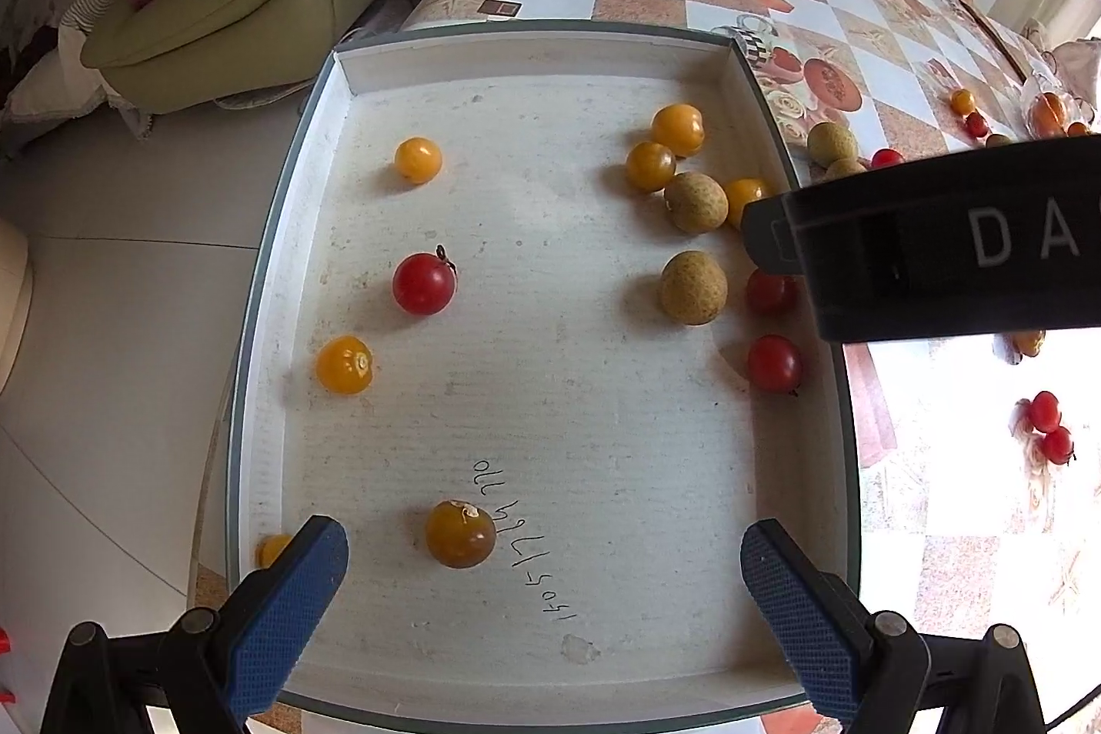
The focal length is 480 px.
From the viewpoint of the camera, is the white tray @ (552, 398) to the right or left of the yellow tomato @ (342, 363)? right
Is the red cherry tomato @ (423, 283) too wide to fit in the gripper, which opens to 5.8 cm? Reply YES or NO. NO
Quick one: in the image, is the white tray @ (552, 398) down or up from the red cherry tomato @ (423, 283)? down
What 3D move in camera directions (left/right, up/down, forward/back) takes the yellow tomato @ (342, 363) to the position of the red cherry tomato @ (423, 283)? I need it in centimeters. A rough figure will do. right: 3 cm, then up: 3 cm, then forward: 0 cm
